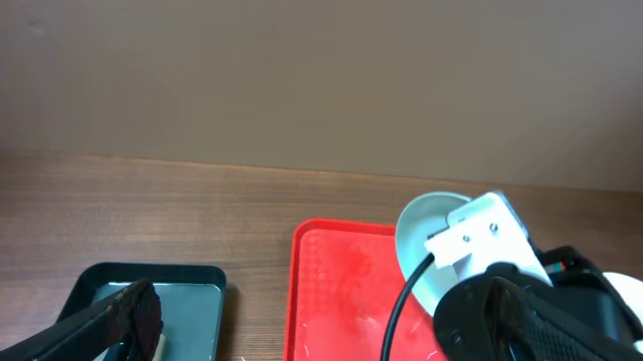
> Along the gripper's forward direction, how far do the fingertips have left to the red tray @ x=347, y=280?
I'd say 32.2 centimetres.
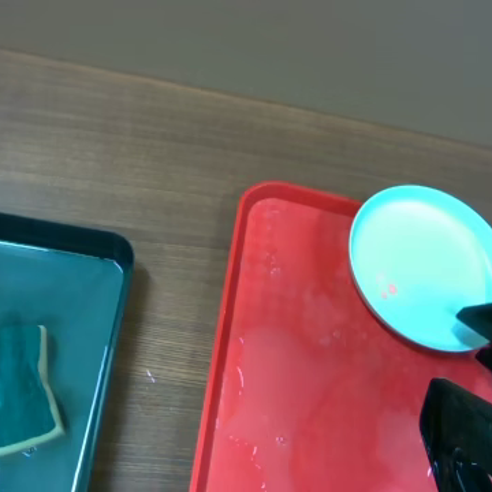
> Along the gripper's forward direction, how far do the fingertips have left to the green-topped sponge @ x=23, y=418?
I'd say 16.5 centimetres.
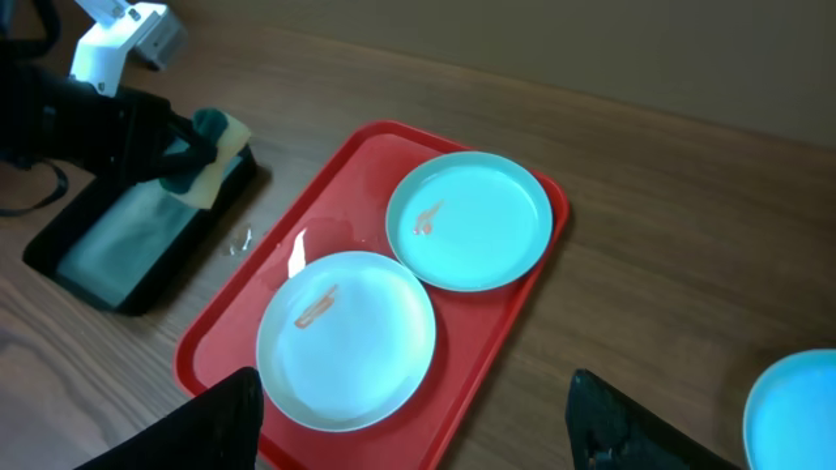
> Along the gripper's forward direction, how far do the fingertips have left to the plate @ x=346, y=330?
I'd say 28.9 centimetres.
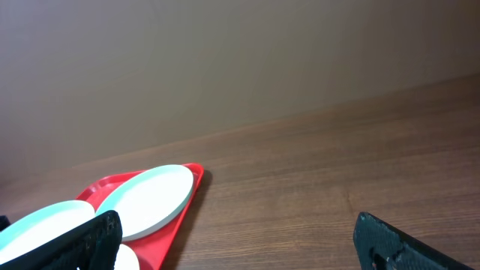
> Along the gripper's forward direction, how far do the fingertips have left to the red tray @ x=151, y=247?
I'd say 17.6 centimetres.
